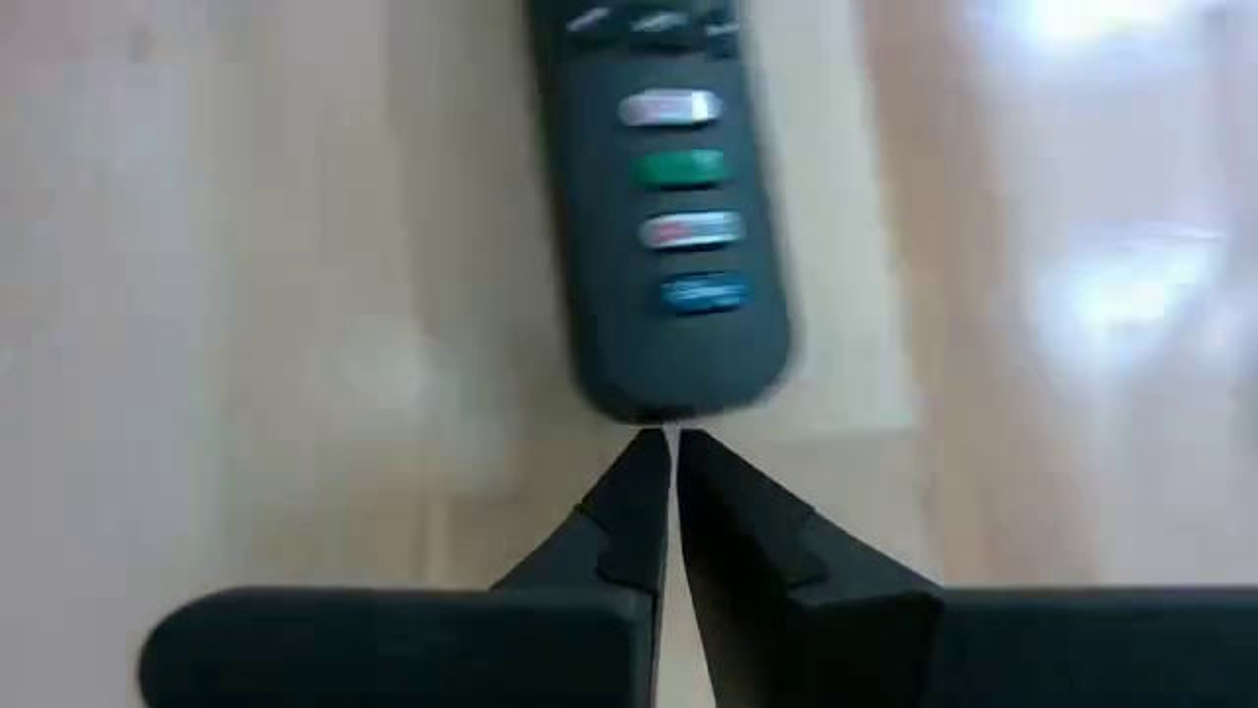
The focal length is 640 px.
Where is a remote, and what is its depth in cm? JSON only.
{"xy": [679, 323], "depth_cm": 10.7}
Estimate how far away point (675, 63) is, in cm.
11.0
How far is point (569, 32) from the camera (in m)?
0.110
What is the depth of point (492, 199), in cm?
12.9
